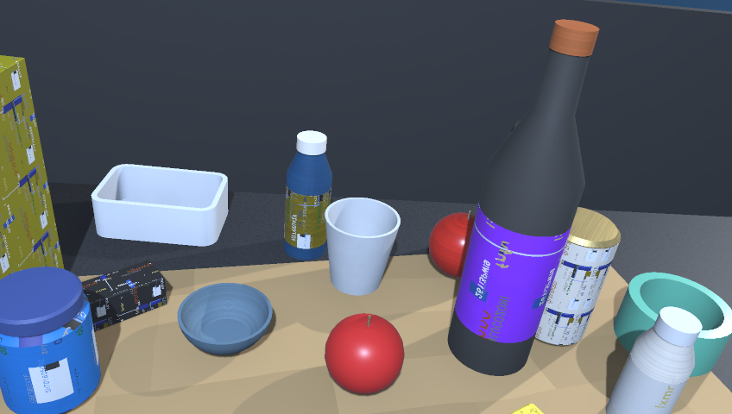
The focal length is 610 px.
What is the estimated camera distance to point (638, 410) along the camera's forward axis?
1.588 ft

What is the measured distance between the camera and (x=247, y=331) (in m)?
0.55

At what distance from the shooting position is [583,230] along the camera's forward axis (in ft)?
1.76

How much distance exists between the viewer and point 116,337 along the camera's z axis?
534mm

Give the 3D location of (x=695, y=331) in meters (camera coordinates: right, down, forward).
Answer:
(0.243, 0.092, 0.449)

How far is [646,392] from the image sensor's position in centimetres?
47.4

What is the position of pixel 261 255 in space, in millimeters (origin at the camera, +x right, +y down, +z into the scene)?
(-113, 53, 659)

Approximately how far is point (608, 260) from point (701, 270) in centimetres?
26.9

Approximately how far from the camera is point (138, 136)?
0.94 metres

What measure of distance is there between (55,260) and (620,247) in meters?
0.63

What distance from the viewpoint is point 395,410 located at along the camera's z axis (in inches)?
19.59

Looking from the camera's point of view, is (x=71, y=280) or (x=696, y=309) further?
(x=696, y=309)

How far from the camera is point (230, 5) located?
0.85m

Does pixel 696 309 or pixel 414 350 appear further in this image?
pixel 696 309

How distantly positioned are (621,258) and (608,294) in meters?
0.09

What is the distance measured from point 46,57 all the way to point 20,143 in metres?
0.45

